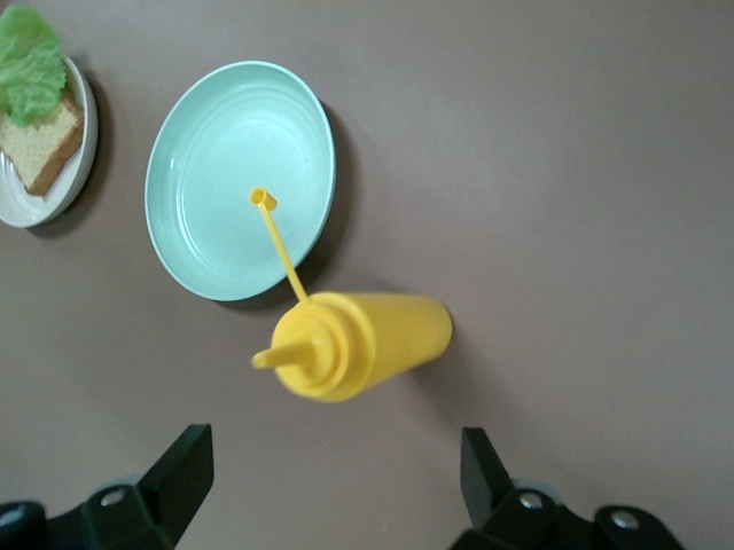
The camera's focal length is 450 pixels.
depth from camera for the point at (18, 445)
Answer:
50.9 centimeters
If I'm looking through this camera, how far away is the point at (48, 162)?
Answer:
47.9 centimeters
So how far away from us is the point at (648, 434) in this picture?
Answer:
25.5 centimeters
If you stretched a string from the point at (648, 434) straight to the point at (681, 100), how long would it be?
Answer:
19.7 centimeters
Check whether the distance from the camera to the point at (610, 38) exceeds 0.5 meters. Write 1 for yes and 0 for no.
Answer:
0
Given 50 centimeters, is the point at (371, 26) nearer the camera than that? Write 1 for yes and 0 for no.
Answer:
1
